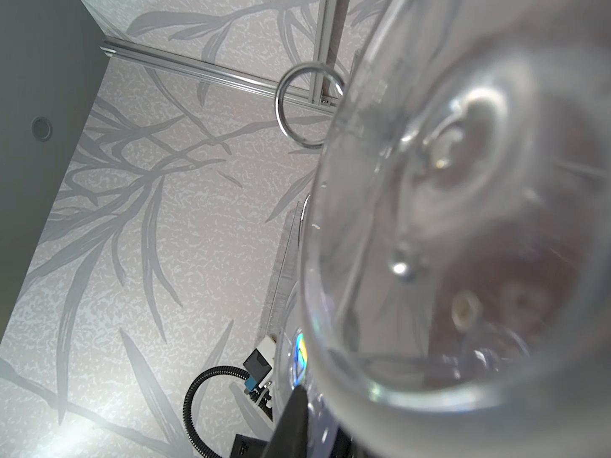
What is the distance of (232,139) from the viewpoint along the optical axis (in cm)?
78.1

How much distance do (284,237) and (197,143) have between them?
1.064 ft

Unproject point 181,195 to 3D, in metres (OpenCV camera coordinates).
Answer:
(-0.310, -0.079, 0.746)

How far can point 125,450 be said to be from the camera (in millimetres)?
635

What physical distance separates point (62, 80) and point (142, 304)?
50.9 centimetres

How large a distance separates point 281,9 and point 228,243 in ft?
1.616

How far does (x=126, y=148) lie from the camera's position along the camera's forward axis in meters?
0.759

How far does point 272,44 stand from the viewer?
0.673 meters

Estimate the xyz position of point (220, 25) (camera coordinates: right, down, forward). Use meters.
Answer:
(-0.188, -0.427, 0.663)

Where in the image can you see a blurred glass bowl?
(501,242)

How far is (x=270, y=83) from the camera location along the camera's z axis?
0.785 meters

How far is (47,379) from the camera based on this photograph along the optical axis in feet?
2.142

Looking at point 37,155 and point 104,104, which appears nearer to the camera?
point 37,155

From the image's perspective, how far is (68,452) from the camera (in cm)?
63.0

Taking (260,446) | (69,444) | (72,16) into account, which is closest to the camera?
(260,446)

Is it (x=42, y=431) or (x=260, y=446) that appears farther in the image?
(x=42, y=431)

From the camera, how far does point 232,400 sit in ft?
2.180

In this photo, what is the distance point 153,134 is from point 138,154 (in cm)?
6.2
